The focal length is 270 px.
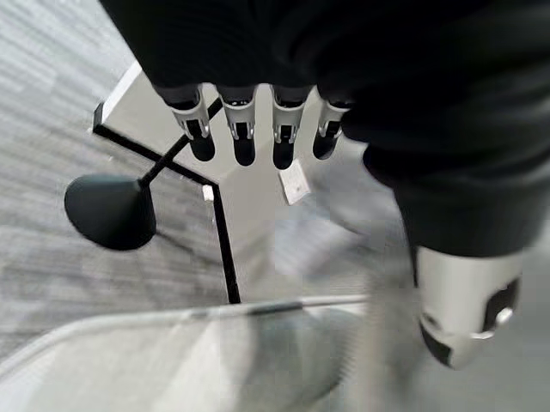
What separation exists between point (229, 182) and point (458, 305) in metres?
1.126

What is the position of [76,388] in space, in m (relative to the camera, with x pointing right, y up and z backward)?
(-0.113, -0.093, -0.149)

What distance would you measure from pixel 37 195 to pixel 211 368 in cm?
67.7

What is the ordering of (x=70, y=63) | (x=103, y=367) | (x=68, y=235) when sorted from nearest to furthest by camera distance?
(x=103, y=367) → (x=68, y=235) → (x=70, y=63)

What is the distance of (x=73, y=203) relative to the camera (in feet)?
2.158

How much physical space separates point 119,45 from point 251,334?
4.486 ft

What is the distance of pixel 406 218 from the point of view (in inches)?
2.59

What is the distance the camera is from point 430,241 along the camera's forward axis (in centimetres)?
6.6

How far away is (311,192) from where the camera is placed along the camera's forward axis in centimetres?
92.4

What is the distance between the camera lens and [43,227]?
1.910 ft

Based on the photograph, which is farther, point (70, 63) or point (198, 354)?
point (70, 63)

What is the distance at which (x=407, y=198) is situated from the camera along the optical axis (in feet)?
0.198

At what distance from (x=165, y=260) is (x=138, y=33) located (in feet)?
2.604

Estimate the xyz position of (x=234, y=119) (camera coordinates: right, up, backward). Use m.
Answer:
(-0.022, 0.048, -0.126)

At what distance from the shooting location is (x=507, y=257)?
62 mm

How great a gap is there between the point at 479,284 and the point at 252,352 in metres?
0.157

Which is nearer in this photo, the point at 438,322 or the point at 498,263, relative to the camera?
the point at 498,263

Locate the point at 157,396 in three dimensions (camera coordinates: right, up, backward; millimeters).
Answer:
(-72, -103, -160)

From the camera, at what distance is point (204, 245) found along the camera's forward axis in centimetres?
91.6

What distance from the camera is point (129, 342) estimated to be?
16.3 cm

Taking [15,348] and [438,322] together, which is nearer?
[438,322]

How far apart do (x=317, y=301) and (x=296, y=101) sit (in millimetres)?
176

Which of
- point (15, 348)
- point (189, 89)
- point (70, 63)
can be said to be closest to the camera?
point (189, 89)
